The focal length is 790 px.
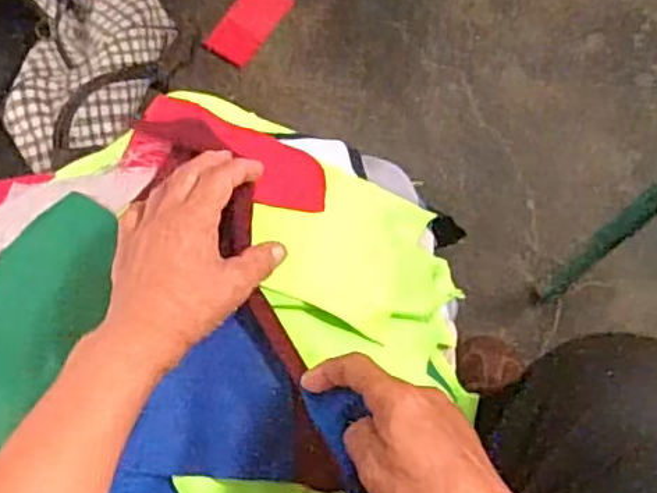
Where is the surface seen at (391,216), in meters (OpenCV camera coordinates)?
(0.048, -0.023, 0.594)

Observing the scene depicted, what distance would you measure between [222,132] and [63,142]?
0.363 m

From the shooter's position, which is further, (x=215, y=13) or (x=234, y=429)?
(x=215, y=13)

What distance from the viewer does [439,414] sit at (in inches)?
16.23

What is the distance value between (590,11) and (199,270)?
0.809 metres

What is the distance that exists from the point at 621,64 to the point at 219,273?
76.1 centimetres

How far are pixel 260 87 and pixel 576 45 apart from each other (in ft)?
1.384

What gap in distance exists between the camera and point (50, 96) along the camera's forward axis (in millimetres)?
940

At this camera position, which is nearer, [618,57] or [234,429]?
[234,429]

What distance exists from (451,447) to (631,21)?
829 mm

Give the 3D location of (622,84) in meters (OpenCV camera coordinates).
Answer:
(0.379, -0.209, 1.013)

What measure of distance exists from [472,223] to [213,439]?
0.540 m

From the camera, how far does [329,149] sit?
24.42 inches

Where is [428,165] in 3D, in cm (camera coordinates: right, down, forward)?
(12.6, -10.3, 99.9)

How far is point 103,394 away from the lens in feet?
1.313

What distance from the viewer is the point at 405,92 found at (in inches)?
40.67

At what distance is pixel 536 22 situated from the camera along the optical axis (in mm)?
1057

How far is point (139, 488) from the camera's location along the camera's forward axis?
507 mm

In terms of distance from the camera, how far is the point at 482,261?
3.132ft

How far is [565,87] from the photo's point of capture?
102.1 centimetres

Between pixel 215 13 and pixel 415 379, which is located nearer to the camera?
pixel 415 379
